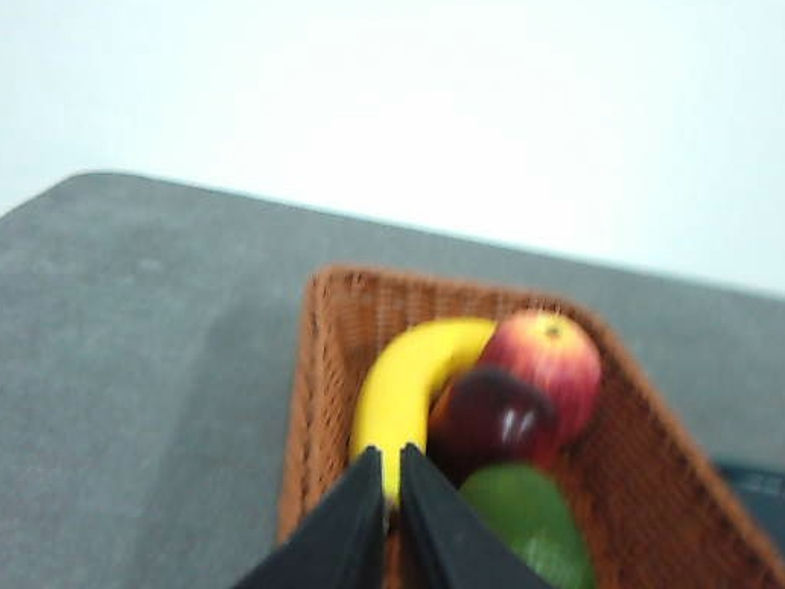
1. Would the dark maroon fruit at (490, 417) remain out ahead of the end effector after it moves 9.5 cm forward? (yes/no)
yes
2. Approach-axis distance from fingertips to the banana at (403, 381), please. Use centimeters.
Something like 21.4 cm.
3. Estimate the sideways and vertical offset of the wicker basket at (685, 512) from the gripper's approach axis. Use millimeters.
Aligning the claw with the wicker basket at (685, 512) in the end effector's frame takes 130 mm to the right and 127 mm down.
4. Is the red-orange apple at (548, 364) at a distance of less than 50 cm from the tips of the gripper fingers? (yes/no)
yes
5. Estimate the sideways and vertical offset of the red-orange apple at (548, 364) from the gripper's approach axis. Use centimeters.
The sideways and vertical offset from the gripper's axis to the red-orange apple at (548, 364) is 8.1 cm to the right and 8.8 cm down.
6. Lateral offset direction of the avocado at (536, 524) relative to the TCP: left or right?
Right!
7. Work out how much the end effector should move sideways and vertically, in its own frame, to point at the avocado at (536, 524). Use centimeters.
To center the avocado at (536, 524) on the tool axis, the gripper moves 5.2 cm to the right and 9.6 cm down.
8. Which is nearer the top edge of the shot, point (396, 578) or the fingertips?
The fingertips are nearer the top of the shot than point (396, 578).
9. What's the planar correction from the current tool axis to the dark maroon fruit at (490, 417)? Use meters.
Move 0.045 m to the right and 0.093 m down.
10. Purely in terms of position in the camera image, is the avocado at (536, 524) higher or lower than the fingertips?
In the camera image, the avocado at (536, 524) appears lower than the fingertips.
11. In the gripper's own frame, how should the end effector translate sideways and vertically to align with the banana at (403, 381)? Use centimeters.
Aligning the claw with the banana at (403, 381) in the gripper's own frame takes 0.5 cm to the right and 9.4 cm down.
